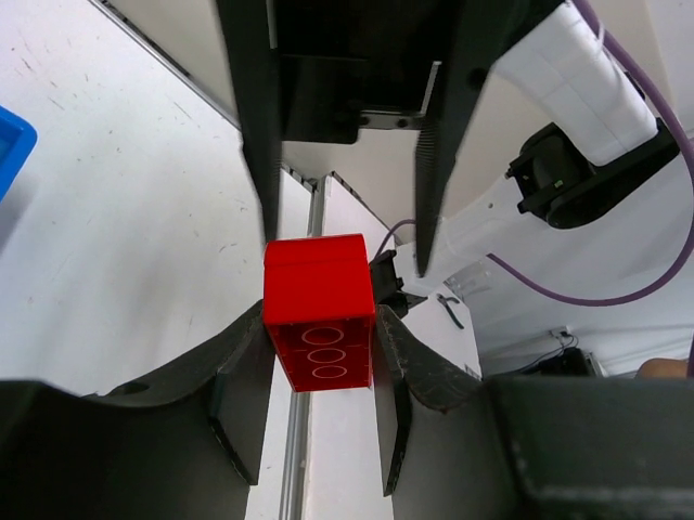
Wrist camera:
> Determine the additional camera distance of point (161, 272) over point (566, 437). No need to be exact.
42 centimetres, approximately.
> Camera distance of point (618, 48)? No need to be exact.
Around 30 centimetres.
> Need the closer of point (293, 195) and point (228, 225) to the camera.
It looks like point (228, 225) is nearer.
